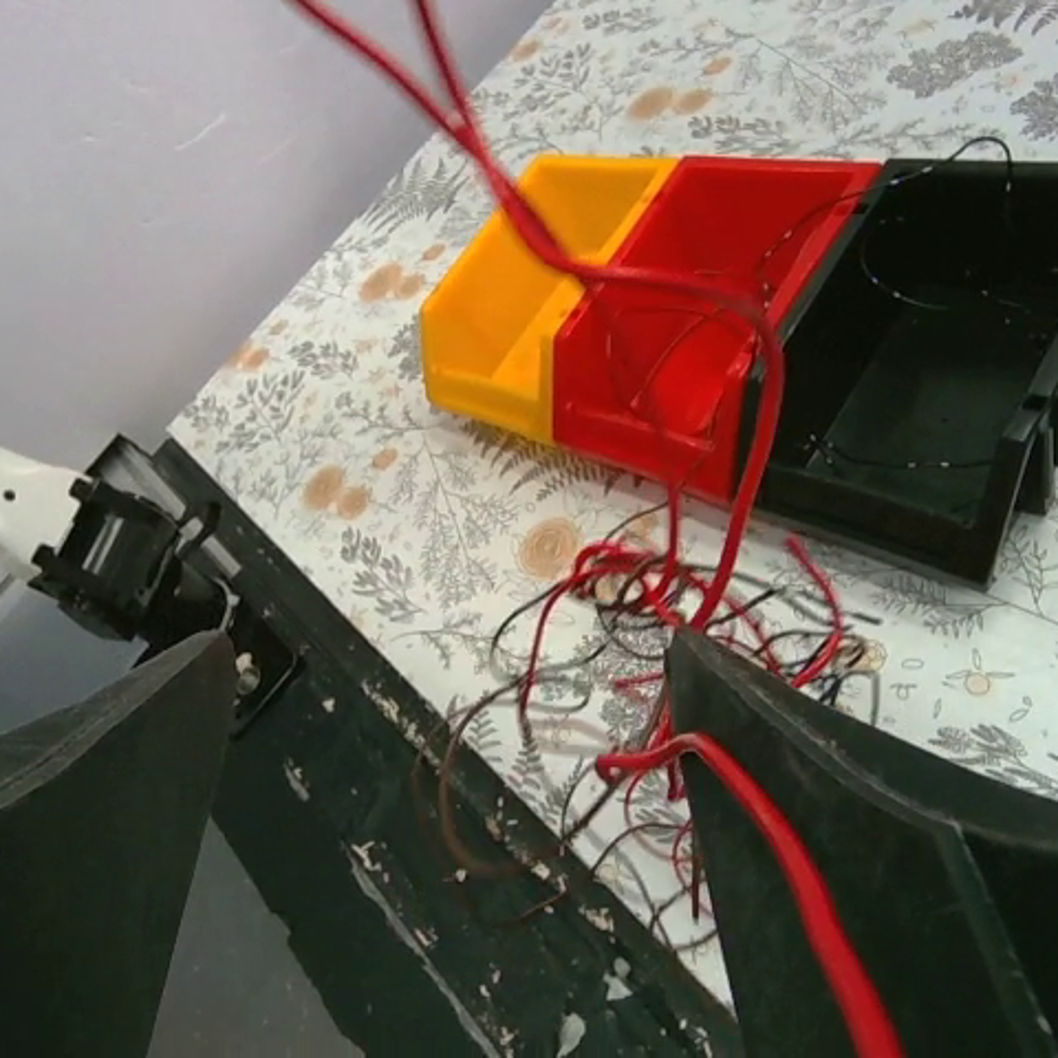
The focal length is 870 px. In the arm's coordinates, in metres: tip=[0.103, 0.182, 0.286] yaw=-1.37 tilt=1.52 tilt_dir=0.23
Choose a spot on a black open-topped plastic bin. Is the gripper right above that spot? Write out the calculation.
Black open-topped plastic bin: pixel (957, 318)
Spot straight below the gripper: (815, 946)
Gap right in the picture ≈ 0.140 m
Gap up in the picture ≈ 0.281 m
Picture right, in the arm's axes = (cos(yaw), sin(yaw)) = (cos(-1.37), sin(-1.37)) = (0.199, -0.980)
Picture up, in the arm's axes = (-sin(yaw), cos(yaw)) = (0.980, 0.199)
Move = gap right × picture right + gap up × picture up = 0.140 × (0.199, -0.980) + 0.281 × (0.980, 0.199) = (0.303, -0.081) m
Target = tip + move = (0.103, 0.182) + (0.303, -0.081) = (0.406, 0.101) m
Distance to move = √(0.303² + (-0.081)²) = 0.314 m
Lined up (within 0.02 m)? 0.314 ≥ 0.02, so no
